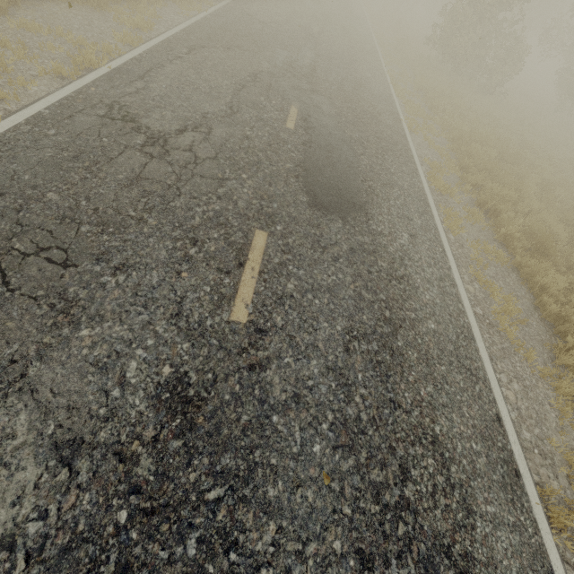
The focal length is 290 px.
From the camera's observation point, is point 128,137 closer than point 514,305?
Yes

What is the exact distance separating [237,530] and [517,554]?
8.99 ft

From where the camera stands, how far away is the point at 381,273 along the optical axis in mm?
4426

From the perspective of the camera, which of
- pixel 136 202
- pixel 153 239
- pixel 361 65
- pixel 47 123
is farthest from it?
pixel 361 65

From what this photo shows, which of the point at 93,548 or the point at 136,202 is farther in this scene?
the point at 136,202

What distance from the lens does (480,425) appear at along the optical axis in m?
3.44

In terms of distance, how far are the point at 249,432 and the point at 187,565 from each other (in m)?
0.89

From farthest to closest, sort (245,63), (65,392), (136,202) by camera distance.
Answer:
(245,63) > (136,202) > (65,392)

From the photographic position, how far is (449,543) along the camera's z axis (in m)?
2.55

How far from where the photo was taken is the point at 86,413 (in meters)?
2.21

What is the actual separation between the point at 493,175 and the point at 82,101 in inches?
416

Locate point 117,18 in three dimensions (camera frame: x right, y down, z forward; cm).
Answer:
(-434, -686, 733)

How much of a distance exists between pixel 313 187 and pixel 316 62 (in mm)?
7641

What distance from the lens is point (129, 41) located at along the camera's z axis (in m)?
6.58

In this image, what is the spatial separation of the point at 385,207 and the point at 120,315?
16.2 feet

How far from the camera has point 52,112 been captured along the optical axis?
4242 mm

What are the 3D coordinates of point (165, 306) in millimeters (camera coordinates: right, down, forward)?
(-1241, 197, 2932)

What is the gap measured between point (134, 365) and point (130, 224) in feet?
5.76

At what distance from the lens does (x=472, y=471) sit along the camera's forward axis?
9.99 feet

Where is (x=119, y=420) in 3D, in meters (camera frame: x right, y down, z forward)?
(-1.31, 1.05, 2.25)

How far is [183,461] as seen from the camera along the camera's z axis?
7.30ft

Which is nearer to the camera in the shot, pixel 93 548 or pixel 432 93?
pixel 93 548

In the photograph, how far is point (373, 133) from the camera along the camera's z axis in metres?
7.87
